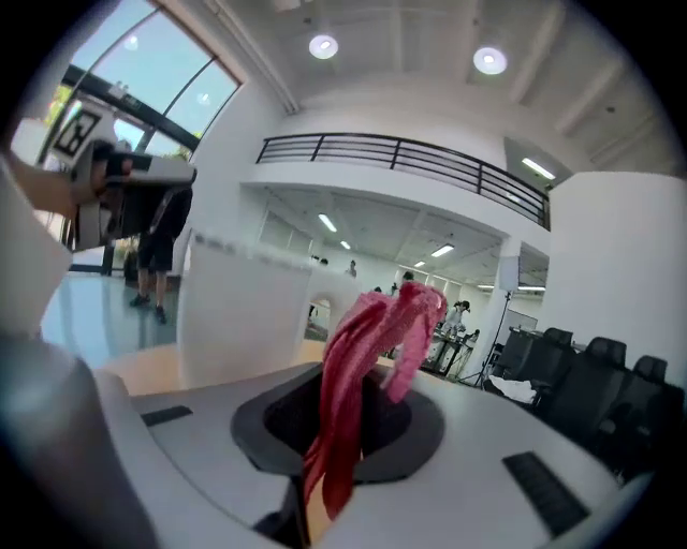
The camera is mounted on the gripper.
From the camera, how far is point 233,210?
3.19 metres
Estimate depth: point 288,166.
2.79 metres
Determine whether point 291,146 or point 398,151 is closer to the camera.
point 398,151
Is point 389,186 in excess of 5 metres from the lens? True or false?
false
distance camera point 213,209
2.74 metres
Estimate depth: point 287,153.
2.92 metres
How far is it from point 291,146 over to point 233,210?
1.96 metres
